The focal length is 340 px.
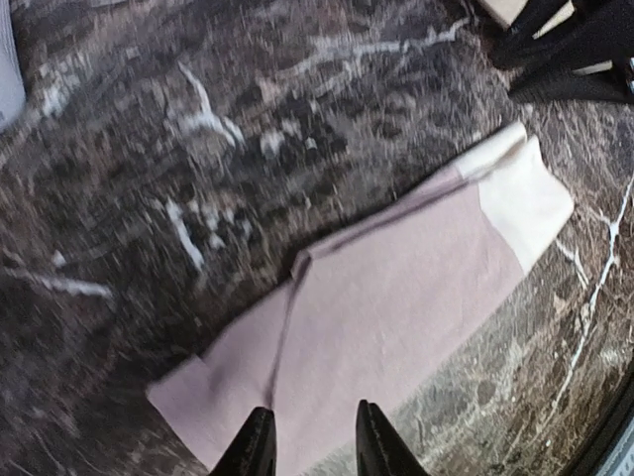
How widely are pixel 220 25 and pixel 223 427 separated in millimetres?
246

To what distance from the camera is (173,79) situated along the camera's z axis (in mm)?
186

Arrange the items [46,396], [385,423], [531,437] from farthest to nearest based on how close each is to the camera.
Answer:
[531,437], [46,396], [385,423]

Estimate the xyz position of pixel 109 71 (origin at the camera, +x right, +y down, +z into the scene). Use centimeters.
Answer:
(-13.3, -11.2, 18.2)

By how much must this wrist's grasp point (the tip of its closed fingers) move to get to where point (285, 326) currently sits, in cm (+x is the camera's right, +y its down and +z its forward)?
(-1.4, -1.0, 7.5)

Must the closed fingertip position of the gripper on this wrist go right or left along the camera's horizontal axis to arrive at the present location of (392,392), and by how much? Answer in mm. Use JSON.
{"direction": "right", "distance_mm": 43}

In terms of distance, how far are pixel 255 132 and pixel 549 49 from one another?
0.16 meters

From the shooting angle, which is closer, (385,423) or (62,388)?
(385,423)

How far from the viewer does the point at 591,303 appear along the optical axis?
198 mm

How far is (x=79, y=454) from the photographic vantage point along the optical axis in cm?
14.5

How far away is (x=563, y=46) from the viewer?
99 mm

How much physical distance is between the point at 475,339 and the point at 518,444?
0.10 meters

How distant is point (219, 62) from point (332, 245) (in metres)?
0.13

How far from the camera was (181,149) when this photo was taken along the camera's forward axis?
18.0 cm

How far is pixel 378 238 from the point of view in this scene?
180mm

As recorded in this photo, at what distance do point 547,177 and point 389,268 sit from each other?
149 millimetres

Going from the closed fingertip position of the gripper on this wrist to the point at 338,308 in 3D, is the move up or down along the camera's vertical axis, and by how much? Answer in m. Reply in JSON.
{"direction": "up", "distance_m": 0.019}

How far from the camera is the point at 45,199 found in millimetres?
165

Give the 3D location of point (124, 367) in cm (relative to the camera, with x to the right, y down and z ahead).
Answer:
(-10.1, 7.0, 15.8)

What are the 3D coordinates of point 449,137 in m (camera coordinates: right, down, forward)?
(0.091, -0.066, 0.201)

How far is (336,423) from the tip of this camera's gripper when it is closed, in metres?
0.08

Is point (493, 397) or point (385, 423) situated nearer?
point (385, 423)

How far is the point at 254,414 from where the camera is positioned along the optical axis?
84 mm

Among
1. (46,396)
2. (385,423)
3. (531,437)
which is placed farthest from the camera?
(531,437)

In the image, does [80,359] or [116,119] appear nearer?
[80,359]

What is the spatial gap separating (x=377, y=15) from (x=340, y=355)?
9.14 inches

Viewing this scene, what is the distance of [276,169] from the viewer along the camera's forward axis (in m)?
0.18
